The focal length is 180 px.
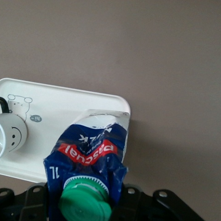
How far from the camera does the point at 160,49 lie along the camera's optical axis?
36.6 centimetres

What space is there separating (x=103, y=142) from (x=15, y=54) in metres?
0.36

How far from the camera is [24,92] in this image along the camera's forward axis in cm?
38.3

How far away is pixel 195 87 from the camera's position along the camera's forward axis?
0.37 meters

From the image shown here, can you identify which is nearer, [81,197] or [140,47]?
[81,197]

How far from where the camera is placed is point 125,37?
368 mm

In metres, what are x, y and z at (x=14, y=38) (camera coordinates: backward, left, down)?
(-0.382, 0.214, -0.159)

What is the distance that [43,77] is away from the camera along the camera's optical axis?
1.254 ft

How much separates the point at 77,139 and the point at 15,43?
352mm

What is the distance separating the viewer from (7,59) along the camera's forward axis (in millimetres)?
385

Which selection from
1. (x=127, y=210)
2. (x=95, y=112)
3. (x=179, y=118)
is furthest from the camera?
(x=179, y=118)

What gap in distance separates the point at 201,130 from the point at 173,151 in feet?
0.23

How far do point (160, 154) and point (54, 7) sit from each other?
386 millimetres

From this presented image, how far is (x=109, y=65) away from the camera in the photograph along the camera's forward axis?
0.37m

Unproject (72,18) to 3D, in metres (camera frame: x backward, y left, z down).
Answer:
(-0.372, 0.081, -0.195)

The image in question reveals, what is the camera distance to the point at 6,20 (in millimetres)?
381

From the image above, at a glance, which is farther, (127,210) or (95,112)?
(95,112)
